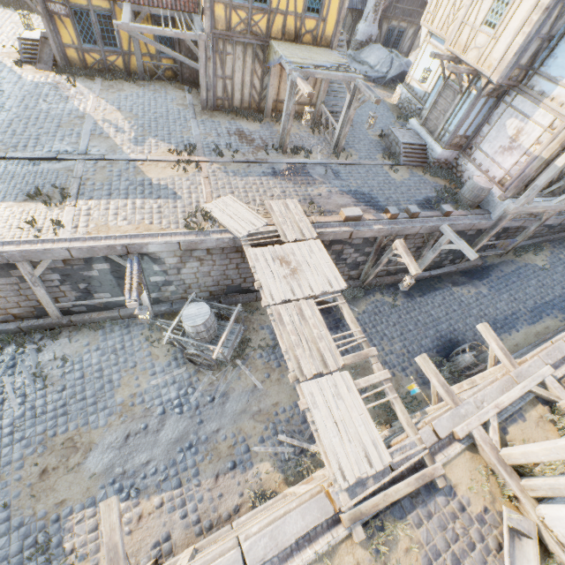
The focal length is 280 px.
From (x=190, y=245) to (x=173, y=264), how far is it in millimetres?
1085

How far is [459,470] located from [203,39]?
16572 millimetres

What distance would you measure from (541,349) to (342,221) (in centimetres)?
735

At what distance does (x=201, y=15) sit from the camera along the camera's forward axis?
11789mm

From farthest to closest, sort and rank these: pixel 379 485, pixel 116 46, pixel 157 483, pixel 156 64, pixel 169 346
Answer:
1. pixel 156 64
2. pixel 116 46
3. pixel 169 346
4. pixel 157 483
5. pixel 379 485

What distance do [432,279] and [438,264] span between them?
0.79m

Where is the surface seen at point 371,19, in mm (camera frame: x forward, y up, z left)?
(20859, 19393, -6551)

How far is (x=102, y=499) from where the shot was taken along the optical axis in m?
7.28

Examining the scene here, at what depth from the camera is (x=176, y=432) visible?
332 inches

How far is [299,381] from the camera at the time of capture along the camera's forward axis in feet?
21.4

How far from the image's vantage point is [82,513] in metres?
7.05

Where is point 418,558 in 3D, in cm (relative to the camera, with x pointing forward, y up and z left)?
(514, -502, -247)

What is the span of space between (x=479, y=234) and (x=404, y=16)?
1999cm

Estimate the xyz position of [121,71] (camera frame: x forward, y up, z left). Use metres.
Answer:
(14.10, 10.51, 8.04)

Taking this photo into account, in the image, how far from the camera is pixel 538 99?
418 inches

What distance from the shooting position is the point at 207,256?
9539 millimetres

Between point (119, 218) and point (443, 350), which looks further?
point (443, 350)

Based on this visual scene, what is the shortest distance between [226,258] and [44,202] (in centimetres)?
552

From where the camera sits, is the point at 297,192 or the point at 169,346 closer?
the point at 169,346

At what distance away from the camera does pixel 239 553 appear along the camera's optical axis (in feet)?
15.3

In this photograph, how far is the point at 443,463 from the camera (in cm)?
611

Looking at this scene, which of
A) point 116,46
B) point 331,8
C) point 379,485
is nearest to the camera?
point 379,485

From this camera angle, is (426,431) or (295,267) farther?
(295,267)
